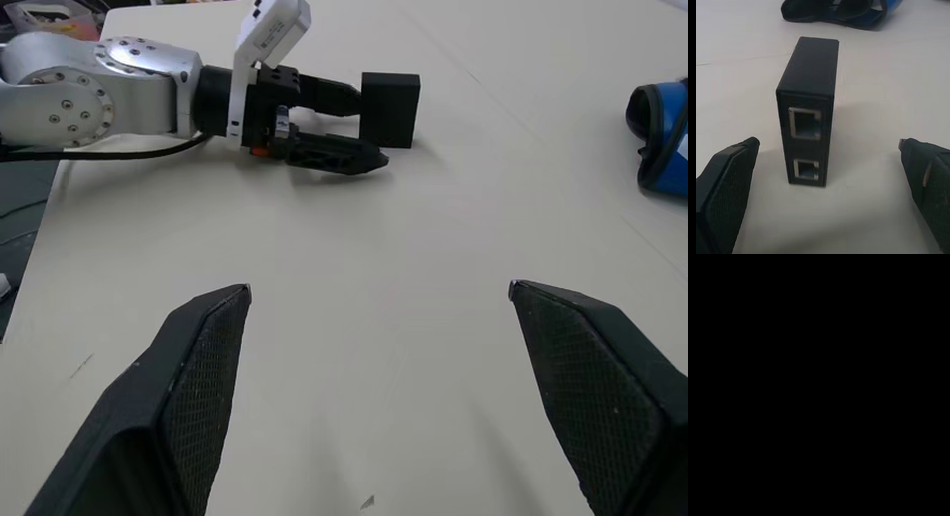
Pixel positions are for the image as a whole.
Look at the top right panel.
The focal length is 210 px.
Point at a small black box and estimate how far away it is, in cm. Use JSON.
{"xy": [807, 106], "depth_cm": 7.1}
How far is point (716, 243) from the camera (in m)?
0.061
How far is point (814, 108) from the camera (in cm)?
7.2
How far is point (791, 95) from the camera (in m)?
0.070
